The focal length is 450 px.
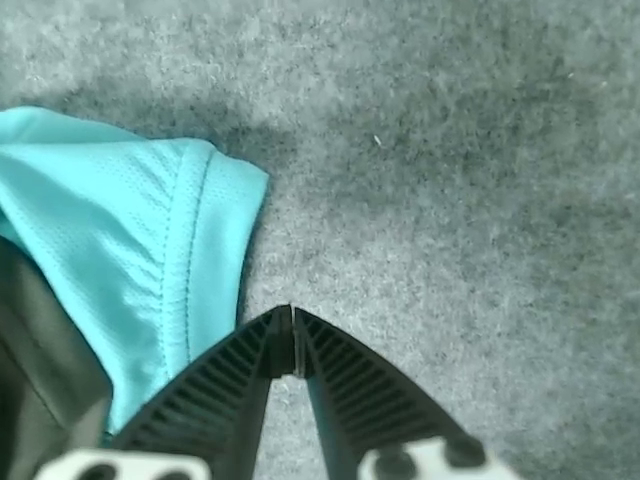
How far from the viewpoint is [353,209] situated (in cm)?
16.1

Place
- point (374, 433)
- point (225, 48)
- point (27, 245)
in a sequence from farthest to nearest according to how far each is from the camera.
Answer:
point (225, 48) > point (27, 245) > point (374, 433)

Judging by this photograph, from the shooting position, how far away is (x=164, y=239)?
13.2cm

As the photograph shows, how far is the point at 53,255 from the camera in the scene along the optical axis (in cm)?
12.1

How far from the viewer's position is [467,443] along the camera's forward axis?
0.075 m

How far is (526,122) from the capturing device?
0.151 metres

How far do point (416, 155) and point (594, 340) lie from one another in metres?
0.095

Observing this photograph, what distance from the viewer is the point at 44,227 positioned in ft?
0.392

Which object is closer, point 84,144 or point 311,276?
point 84,144

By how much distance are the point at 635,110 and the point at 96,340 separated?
0.601ft

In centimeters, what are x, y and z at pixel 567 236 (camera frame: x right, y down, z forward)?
(8.7, -0.2, 15.9)

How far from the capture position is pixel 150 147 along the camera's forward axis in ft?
0.414

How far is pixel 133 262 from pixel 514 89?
13.2 cm

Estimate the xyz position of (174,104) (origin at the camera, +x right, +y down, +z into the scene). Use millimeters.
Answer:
(-50, -47, 157)

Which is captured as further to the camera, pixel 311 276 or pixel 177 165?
pixel 311 276

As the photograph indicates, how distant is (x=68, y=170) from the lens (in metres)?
0.122

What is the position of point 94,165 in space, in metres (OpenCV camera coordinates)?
(-0.060, -0.021, 0.123)

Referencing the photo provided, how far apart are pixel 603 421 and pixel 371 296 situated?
10.2cm

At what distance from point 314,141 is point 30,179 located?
85 millimetres

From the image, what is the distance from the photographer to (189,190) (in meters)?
0.128

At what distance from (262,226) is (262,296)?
1.07 inches

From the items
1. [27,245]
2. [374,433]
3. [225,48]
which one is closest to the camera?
[374,433]
